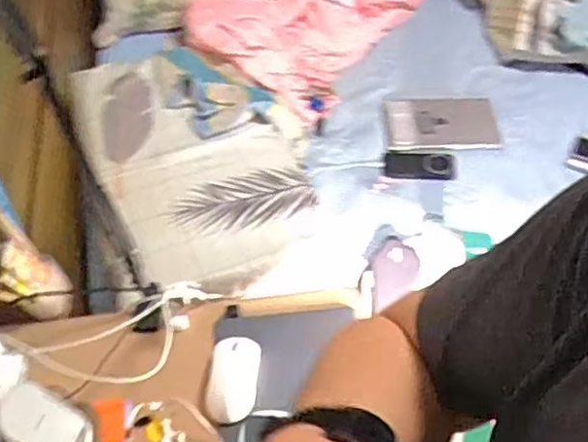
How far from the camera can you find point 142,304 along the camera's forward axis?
956mm

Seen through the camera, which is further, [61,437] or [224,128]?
[224,128]

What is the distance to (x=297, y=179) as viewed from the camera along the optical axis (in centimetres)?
122.3

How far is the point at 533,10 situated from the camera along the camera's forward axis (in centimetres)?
163.1

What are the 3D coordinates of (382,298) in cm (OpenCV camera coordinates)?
(15.7, 13.8, 115.7)

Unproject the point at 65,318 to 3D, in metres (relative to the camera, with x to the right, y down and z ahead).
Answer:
(-0.336, 0.144, 0.950)

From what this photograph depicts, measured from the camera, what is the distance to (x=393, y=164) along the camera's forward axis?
1.382m

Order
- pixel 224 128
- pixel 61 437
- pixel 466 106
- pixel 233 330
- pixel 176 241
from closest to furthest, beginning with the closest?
pixel 61 437, pixel 233 330, pixel 176 241, pixel 224 128, pixel 466 106

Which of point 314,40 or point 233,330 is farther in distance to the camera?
point 314,40

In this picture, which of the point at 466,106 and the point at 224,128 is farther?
the point at 466,106

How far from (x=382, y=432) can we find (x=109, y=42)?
165.4 centimetres

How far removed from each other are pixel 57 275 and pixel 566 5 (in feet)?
4.527

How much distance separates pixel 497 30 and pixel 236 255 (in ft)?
3.101

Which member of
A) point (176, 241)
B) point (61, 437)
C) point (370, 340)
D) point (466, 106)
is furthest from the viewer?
point (466, 106)

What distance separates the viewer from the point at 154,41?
5.753 feet

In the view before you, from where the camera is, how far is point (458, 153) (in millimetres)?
1400

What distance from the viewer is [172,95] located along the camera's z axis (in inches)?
53.86

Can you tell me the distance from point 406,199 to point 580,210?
98.7 cm

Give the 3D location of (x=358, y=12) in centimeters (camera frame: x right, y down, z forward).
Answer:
(15.8, -51.4, 163.8)

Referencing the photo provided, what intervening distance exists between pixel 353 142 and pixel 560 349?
1.146 metres

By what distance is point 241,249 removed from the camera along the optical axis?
43.24 inches

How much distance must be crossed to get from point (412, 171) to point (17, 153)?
768mm

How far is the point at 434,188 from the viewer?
1.311 meters
